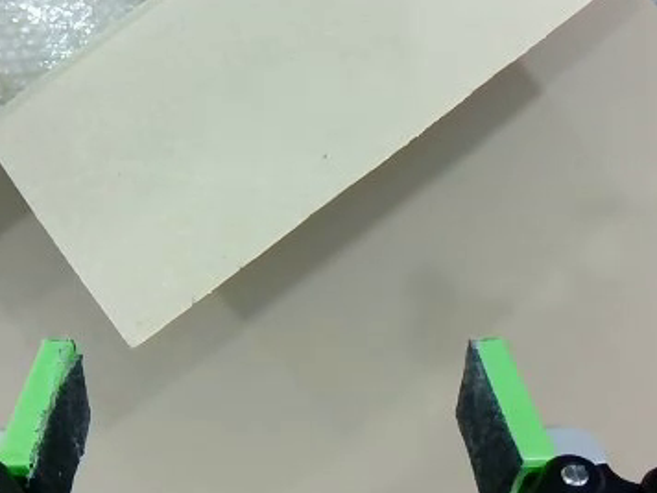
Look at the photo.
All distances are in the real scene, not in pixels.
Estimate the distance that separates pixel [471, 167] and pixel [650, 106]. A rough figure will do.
~143 millimetres

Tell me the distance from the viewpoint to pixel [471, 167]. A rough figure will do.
~405 millimetres

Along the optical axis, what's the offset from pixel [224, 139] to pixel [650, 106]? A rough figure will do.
~119 millimetres

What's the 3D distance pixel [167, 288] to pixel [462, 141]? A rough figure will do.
~208 millimetres

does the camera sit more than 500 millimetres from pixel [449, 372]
no

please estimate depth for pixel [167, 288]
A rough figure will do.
~296 millimetres

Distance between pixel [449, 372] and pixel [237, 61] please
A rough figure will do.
~222 millimetres

